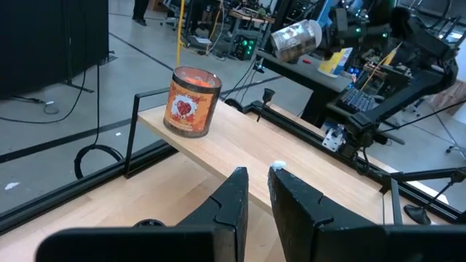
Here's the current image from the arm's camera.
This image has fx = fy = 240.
**Question:** What distance along the pointing axis separates the jaws from the red-orange label seen at [188, 105] (mm)? No need to be exact.
**Answer:** Looks like 240 mm.

**Question:** What distance along the pointing axis separates the jaws from the orange jar seen at [196, 84] (mm)? No need to be exact.
**Answer:** Looks like 236 mm.

**Question:** Should the end effector go left or right so it's aligned with the red-orange label seen at [188, 105]?
**Answer:** left

